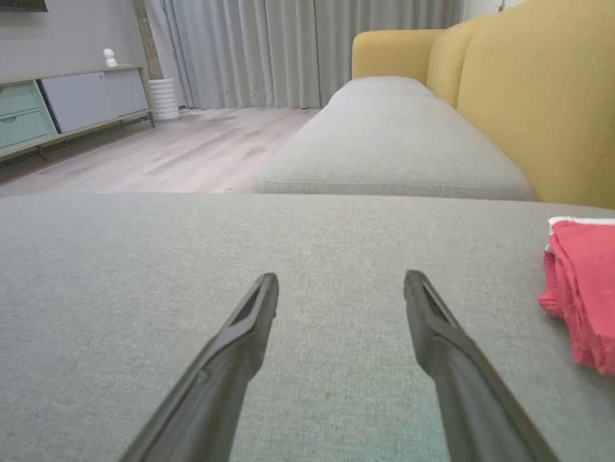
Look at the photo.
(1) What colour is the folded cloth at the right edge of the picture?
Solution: The folded cloth is mostly red, with a bit of white at its top.
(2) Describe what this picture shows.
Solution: A two-fingered gripper reaches over a fabric-covered seat in a living room, with a sofa, a folded cloth, a low cabinet and curtains in view.
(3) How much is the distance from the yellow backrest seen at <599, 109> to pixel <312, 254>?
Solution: About 0.51 m
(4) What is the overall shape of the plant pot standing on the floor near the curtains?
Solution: Roughly cylindrical
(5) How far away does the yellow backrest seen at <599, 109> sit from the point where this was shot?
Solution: About 0.44 m
